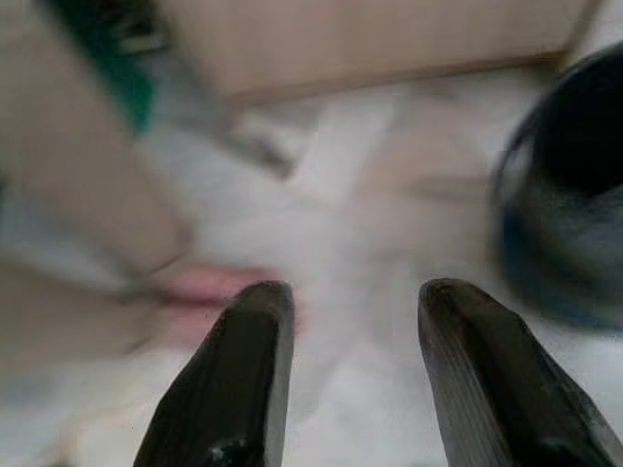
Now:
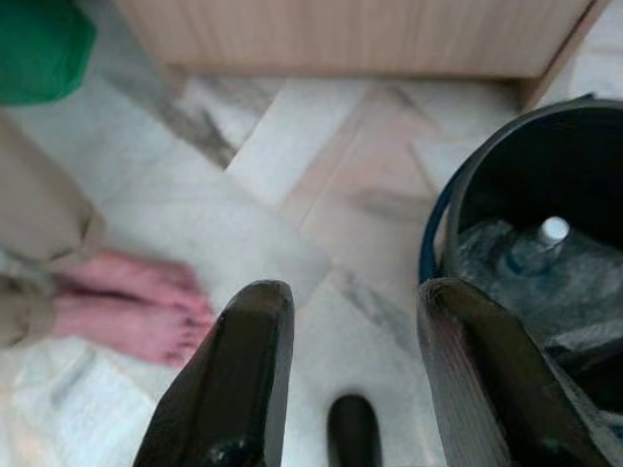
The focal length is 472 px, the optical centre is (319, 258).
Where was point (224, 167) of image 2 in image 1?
[284, 180]
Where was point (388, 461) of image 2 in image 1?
hidden
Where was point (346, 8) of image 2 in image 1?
[387, 14]
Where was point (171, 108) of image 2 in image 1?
[232, 136]
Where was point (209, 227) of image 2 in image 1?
[281, 234]
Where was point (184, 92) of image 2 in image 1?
[242, 120]
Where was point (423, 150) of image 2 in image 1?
[467, 135]
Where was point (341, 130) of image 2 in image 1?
[388, 130]
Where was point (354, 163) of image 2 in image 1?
[406, 157]
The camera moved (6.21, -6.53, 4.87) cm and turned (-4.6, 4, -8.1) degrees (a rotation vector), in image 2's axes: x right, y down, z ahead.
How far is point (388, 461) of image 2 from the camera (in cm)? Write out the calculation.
Same point in image 1: hidden, so can't triangulate
Depth ~ 61.1 cm
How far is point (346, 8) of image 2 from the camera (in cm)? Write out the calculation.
Same point in image 1: (387, 14)
Lens distortion: small
Without the rotation = (387, 14) rotated by (4.6, -4, 8.1) degrees = (394, -23)
Parallax in x = 394 - 346 = 48 px
Pixels from centre = 394 - 319 = 75 px
Depth = (focal length * move right - pixels from centre * move ahead) / parallax = (472 * 6.21 - 75 * 4.87) / 48 = (2931.12 - 365.25) / 48 = 2565.87 / 48 = 53.5 cm
